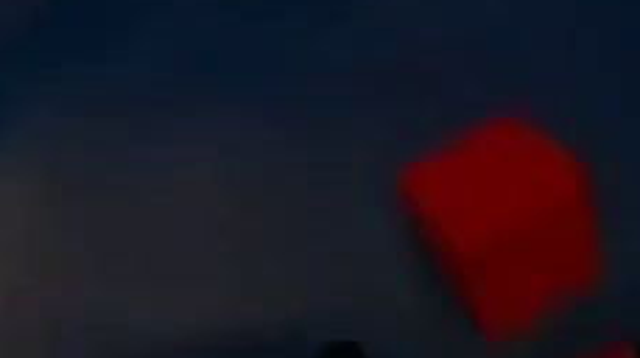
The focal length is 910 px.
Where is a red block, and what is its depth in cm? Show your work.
Location: (498, 202)
Edge pixels: (464, 135), (561, 302)
Size in the image = √((561 − 464)² + (302 − 135)²) = 193 px
Physical size ≈ 4.1 cm
Distance = focal length × physical size ÷ size in the image = 910 × 4.1 ÷ 193 = 19.3 cm
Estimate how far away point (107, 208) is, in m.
0.183
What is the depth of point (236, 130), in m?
0.191
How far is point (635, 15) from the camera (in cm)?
21.1
